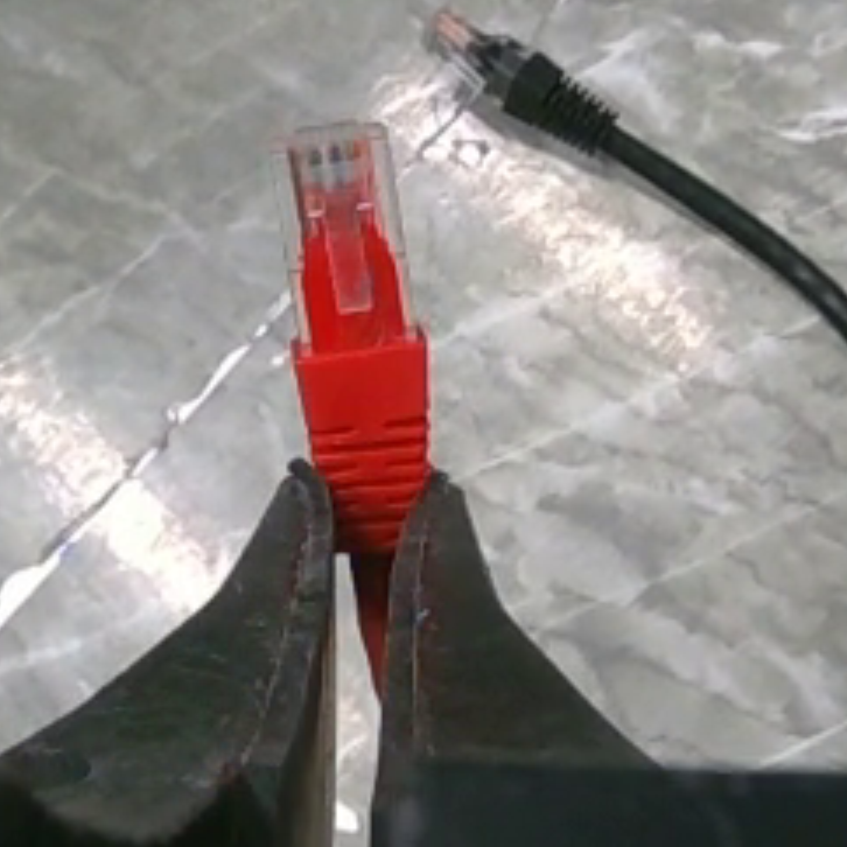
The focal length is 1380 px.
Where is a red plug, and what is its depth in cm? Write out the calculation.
Location: (362, 348)
Endpoints: (306, 413), (423, 392)
Size in pixels = √((423 − 306)² + (413 − 392)²) = 119 px
Physical size ≈ 1.2 cm
Depth = focal length × physical size / size in pixels = 1380 × 1.2 / 119 = 13.9 cm
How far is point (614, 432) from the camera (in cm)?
28.4
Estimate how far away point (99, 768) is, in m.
0.07
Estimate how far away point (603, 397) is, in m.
0.29
